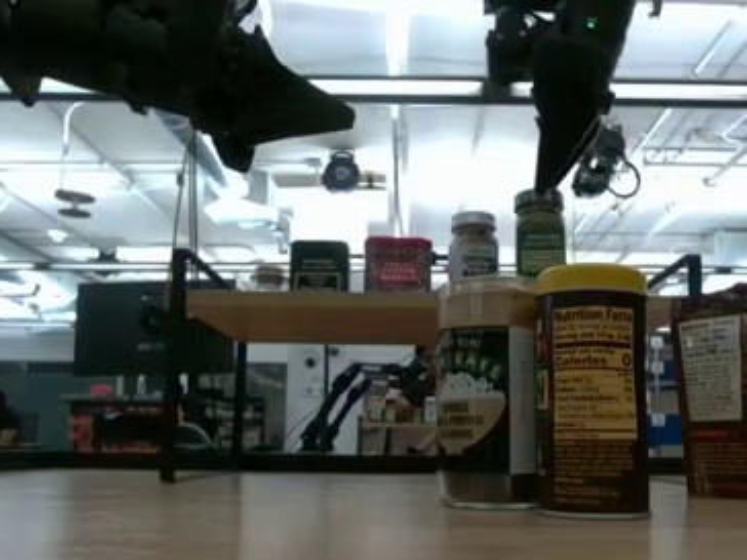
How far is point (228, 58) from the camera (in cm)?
40.7
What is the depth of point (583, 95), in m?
0.530
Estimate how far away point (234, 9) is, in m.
0.452
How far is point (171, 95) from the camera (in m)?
0.423
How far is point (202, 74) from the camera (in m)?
0.367
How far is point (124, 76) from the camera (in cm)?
41.1
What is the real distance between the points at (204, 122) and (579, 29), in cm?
31.7
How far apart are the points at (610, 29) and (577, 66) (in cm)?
9.1
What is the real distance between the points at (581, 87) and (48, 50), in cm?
37.7
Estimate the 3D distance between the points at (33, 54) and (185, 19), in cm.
13.1
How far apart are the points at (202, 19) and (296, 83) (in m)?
0.091
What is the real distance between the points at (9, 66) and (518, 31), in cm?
37.1
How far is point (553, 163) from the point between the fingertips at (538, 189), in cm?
3.6
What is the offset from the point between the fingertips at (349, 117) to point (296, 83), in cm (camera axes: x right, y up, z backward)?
-3.3, 1.6, 1.9
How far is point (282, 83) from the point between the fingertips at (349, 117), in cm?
4.9
